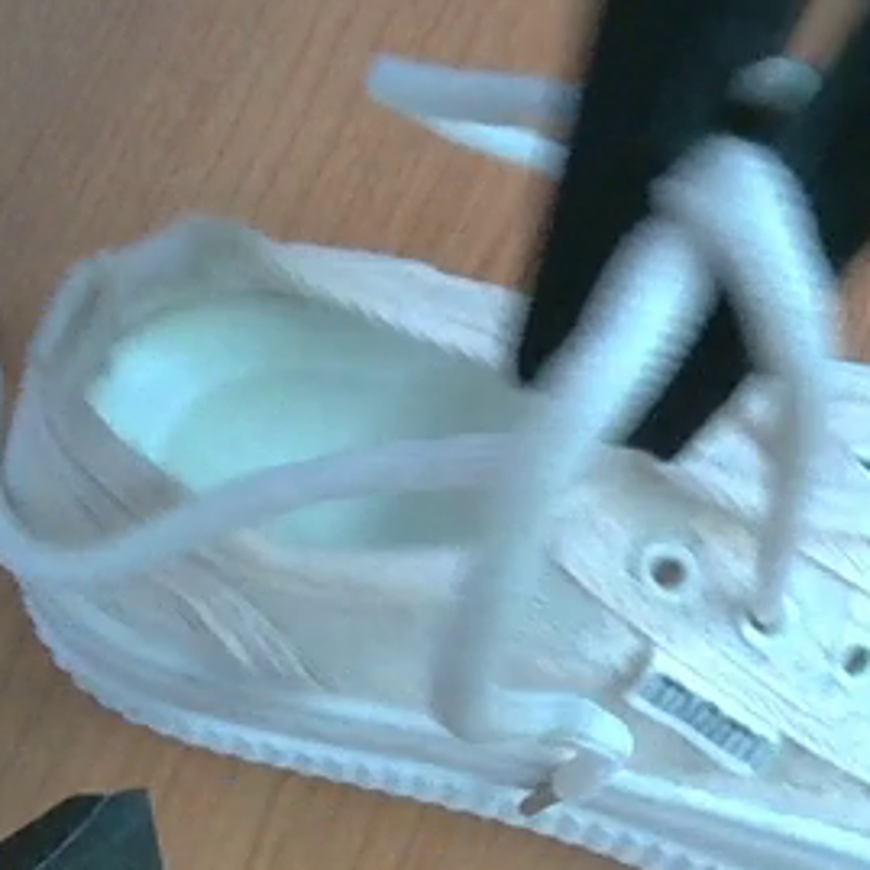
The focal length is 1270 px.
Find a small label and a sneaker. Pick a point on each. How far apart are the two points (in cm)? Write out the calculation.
Small label: pixel (661, 696), depth: about 18.2 cm
Sneaker: pixel (800, 664), depth: about 18.5 cm
Offset in the image plane: about 2.1 cm
Depth offset = 18.5 - 18.2 = 0.3 cm
Total distance = sqrt(offset in the image plane^2 + depth offset^2) = sqrt(2.1^2 + 0.3^2) = 2.1 cm
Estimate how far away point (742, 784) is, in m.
0.184
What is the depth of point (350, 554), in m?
0.170
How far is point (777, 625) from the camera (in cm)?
18.5
